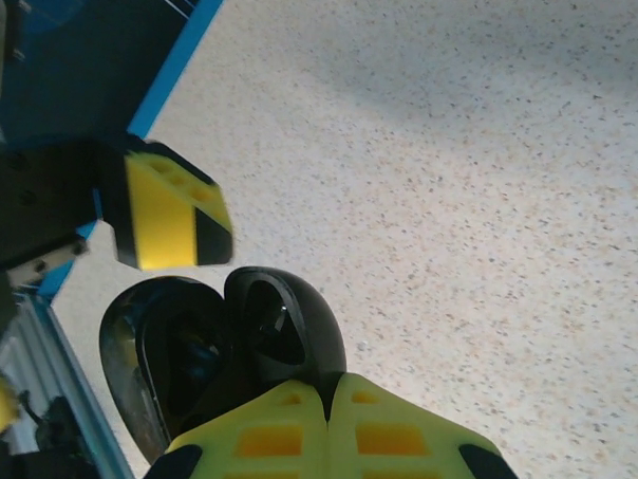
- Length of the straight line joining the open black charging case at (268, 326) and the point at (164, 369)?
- About 0.024 m.
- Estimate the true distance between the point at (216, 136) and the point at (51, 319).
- I get 0.395 m.
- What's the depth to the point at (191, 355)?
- 0.094 m.
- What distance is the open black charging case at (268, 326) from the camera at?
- 0.095 m.
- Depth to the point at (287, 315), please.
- It's 0.090 m away.
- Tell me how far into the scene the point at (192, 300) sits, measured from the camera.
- 0.099 m, roughly.
